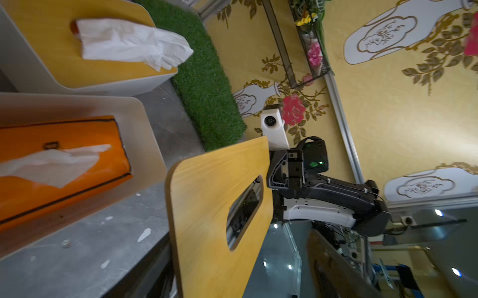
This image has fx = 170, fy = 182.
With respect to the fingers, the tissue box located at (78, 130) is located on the left.
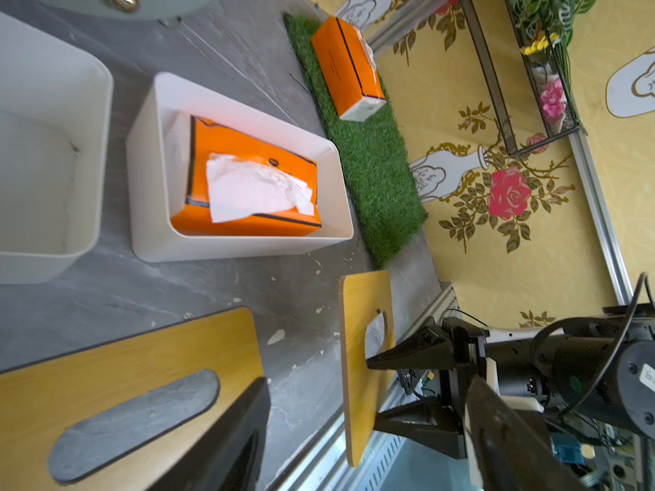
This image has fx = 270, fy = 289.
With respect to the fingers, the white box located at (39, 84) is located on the left.
